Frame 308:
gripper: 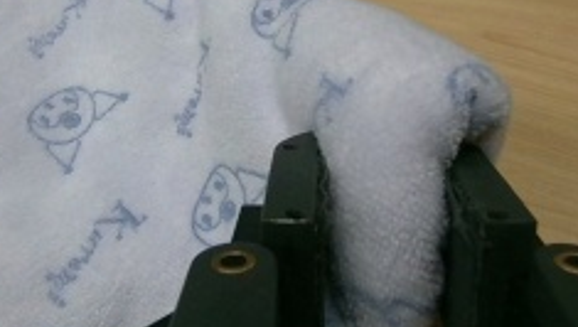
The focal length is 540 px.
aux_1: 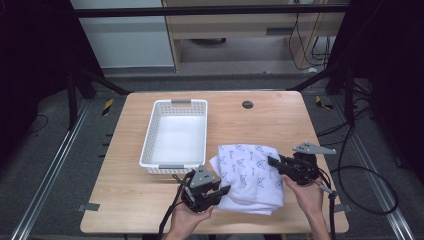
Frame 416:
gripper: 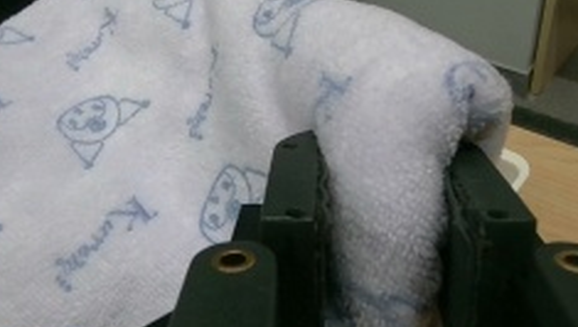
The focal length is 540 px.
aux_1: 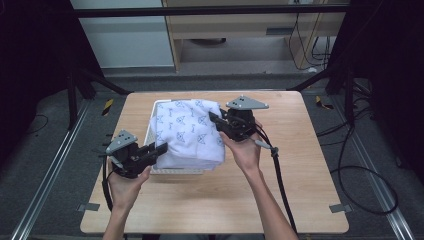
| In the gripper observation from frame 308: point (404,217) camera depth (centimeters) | 8 |
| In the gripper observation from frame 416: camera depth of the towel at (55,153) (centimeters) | 14 |
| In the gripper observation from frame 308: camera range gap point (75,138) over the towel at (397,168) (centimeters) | 5 |
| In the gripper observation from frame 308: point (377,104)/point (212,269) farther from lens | point (377,104) |
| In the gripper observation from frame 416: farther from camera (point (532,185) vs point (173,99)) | point (532,185) |
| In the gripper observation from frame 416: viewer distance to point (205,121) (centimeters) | 14 |
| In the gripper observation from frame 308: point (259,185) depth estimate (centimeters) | 11 |
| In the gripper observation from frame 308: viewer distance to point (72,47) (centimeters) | 16 |
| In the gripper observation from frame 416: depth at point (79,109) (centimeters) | 16 |
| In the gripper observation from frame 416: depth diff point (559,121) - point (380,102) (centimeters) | 126 |
